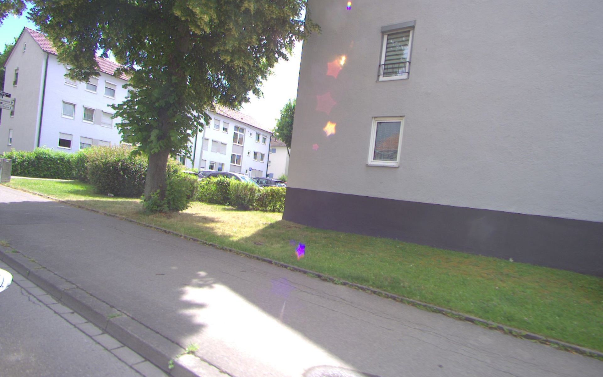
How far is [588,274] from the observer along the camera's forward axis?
21.4 feet

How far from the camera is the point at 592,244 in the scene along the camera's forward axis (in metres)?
6.50

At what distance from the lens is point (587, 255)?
257 inches

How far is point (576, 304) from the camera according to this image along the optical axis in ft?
15.3

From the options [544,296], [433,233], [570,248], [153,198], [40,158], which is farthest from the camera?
[40,158]

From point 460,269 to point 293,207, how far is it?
19.2 feet

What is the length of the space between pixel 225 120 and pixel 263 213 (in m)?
30.4

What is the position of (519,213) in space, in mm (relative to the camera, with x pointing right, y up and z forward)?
(5031, -364, 7201)

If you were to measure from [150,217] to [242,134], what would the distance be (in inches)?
1427

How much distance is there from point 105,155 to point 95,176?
3.60ft

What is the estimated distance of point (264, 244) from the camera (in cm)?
768

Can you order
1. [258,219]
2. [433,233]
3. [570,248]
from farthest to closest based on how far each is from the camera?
[258,219] > [433,233] > [570,248]

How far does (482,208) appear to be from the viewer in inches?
300

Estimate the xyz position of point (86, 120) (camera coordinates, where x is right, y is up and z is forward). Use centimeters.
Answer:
(-1918, 652, 2742)

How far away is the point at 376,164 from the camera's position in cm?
925

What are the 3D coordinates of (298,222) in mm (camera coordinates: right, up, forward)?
(-133, -824, 10517)

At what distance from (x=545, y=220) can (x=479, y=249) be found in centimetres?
148

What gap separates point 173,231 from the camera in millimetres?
7217

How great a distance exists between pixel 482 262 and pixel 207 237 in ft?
19.8

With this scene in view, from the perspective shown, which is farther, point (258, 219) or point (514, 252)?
point (258, 219)

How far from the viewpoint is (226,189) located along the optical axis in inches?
576

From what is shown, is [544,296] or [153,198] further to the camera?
[153,198]

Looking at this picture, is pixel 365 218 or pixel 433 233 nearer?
pixel 433 233
